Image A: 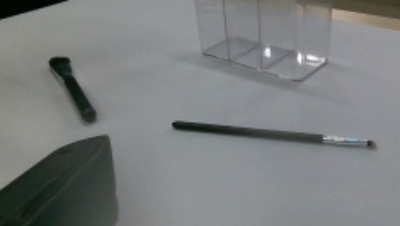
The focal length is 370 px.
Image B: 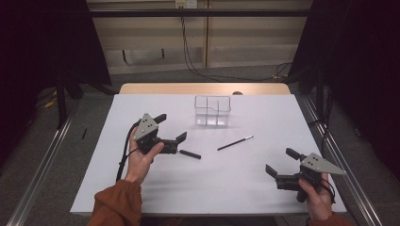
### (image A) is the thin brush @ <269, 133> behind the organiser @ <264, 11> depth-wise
No

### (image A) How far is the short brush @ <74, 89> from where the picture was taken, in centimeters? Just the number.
35.1

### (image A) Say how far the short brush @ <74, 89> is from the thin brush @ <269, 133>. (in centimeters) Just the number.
18.6

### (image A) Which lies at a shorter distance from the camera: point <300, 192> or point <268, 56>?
point <300, 192>

